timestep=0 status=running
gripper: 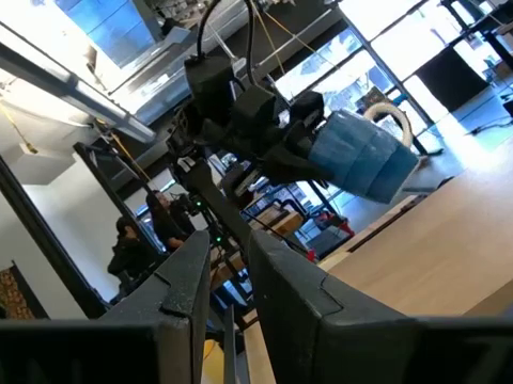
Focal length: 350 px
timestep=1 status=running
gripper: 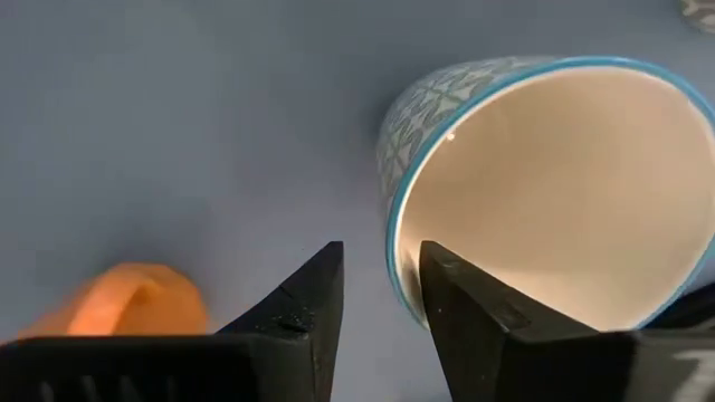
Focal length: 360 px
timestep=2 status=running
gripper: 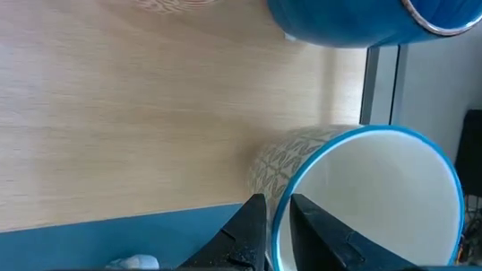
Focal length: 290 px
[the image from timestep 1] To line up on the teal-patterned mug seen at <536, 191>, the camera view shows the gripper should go up.
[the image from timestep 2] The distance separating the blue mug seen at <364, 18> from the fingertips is 0.093m.
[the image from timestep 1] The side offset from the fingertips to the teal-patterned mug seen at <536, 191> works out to 0.057m to the right.
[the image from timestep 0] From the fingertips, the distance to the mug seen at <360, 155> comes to 0.310m.
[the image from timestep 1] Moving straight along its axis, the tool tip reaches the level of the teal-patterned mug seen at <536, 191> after 0.033m.
